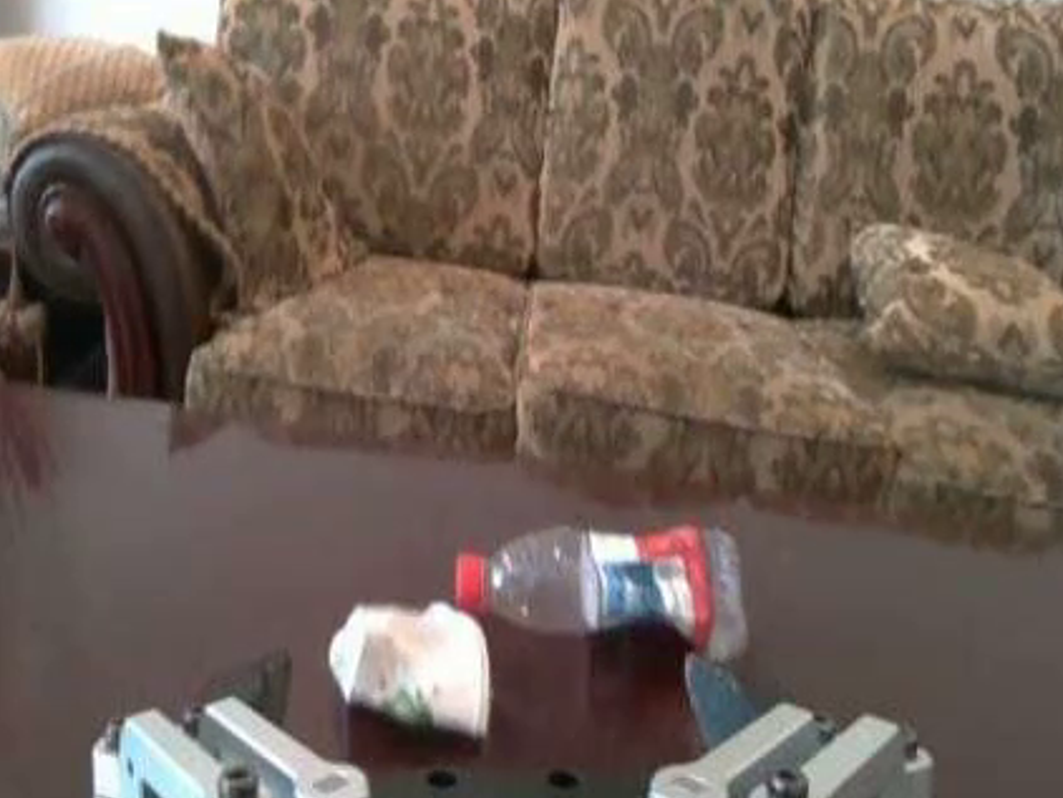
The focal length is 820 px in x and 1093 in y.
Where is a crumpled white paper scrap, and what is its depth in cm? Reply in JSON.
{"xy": [411, 668], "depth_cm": 53.6}
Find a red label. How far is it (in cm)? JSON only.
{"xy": [696, 575], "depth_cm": 63.3}
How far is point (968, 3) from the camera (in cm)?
175.1
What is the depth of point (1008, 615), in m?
0.746
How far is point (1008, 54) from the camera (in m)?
1.714
